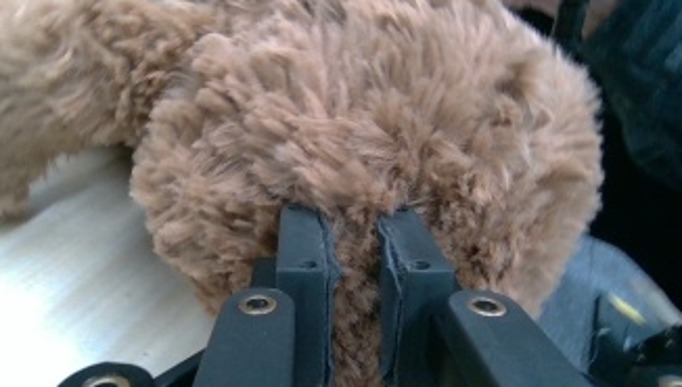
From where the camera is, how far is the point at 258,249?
0.341 feet

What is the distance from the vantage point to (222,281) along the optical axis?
11.1cm

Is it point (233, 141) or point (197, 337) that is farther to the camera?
point (197, 337)

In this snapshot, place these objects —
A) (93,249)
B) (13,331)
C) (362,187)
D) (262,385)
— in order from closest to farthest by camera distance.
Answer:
(262,385) < (362,187) < (13,331) < (93,249)

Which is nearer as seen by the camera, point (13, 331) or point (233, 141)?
point (233, 141)

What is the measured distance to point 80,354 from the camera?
0.146 m

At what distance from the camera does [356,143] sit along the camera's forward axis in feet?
0.325

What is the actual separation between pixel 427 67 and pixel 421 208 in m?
0.033

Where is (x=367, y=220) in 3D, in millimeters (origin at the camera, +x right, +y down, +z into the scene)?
(5, 6, 95)

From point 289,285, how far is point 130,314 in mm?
113

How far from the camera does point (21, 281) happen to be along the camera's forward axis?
0.508 feet

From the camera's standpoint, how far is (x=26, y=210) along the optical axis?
0.573 ft

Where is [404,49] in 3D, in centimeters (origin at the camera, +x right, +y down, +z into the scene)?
(1.4, -3.3, 10.8)

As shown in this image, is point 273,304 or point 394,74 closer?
point 273,304

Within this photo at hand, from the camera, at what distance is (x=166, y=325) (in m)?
0.165

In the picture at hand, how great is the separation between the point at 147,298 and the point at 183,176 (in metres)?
0.084

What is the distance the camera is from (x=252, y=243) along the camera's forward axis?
10.3cm

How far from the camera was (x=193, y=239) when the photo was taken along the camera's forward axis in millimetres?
108

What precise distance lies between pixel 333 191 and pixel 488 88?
46 mm

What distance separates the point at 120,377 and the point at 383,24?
0.091 meters

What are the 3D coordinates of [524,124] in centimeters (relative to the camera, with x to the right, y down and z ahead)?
(4.3, -1.6, 11.1)

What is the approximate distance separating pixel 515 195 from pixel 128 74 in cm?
11.2

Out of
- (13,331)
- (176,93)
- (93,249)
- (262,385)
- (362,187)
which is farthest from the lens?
(93,249)
